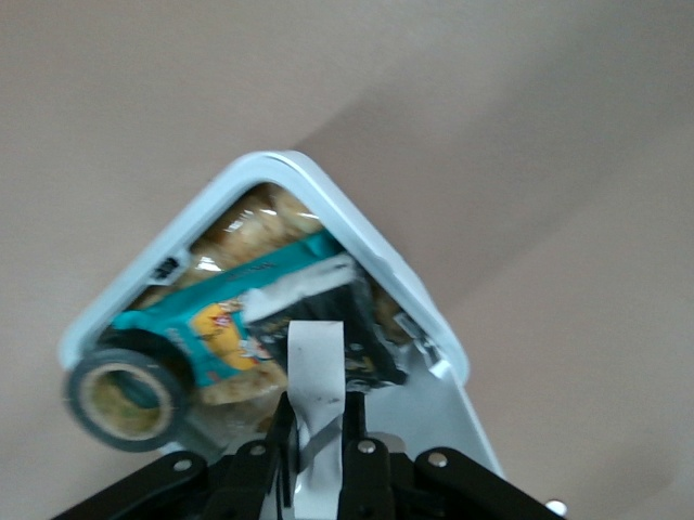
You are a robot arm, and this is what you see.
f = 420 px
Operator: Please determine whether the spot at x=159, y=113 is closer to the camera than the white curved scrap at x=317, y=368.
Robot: no
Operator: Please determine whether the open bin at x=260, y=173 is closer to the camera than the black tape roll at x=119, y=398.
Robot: yes
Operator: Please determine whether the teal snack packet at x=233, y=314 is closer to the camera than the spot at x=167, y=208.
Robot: yes
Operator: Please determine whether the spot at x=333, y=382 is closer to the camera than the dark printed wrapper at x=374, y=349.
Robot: yes
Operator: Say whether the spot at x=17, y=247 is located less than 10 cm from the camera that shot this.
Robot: no
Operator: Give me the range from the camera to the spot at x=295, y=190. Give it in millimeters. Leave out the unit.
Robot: 171
